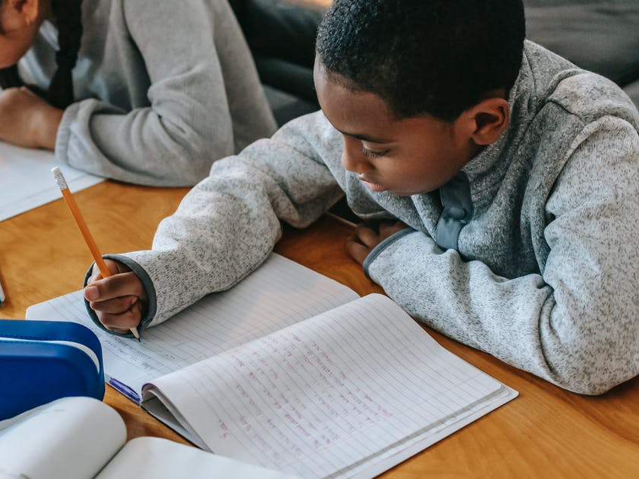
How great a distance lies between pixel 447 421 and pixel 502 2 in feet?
1.18

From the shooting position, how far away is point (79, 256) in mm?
958

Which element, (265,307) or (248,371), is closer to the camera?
(248,371)

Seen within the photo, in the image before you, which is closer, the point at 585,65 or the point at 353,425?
the point at 353,425

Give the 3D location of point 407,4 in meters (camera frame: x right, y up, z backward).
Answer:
(0.07, 0.19, -0.68)

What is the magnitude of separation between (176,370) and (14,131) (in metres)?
0.65

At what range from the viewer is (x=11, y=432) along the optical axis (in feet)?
2.00

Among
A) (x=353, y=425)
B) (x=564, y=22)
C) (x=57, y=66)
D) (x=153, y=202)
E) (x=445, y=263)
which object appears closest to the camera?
(x=353, y=425)

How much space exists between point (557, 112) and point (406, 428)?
1.09 feet

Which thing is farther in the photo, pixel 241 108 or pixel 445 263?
pixel 241 108

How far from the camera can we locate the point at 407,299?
85 centimetres

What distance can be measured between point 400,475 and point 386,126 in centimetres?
31

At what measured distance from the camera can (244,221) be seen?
37.6 inches

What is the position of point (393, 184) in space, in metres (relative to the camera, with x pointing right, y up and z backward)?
(0.07, 0.05, -0.81)

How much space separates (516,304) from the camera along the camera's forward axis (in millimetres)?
773

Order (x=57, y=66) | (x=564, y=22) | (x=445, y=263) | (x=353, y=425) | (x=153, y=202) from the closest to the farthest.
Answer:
(x=353, y=425) → (x=445, y=263) → (x=153, y=202) → (x=57, y=66) → (x=564, y=22)

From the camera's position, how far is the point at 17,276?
3.00 feet

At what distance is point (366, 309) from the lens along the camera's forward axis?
810 mm

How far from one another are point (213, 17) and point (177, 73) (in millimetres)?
172

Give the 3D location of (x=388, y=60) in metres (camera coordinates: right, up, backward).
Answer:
(0.06, 0.15, -0.70)

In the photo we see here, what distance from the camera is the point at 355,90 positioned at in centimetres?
73

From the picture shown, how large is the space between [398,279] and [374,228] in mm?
168

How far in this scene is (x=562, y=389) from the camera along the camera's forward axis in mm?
738
